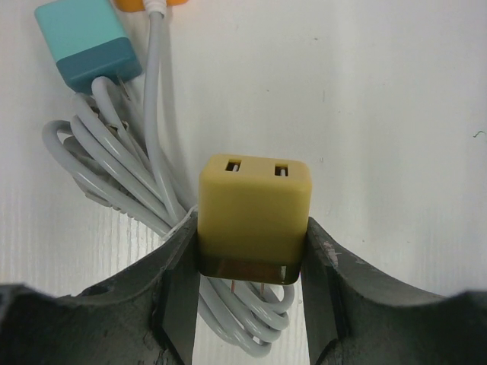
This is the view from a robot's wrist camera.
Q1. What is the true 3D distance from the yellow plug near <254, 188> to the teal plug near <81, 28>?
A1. approximately 14 cm

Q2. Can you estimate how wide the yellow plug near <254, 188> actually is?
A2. approximately 4 cm

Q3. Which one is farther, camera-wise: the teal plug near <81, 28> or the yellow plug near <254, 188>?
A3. the teal plug

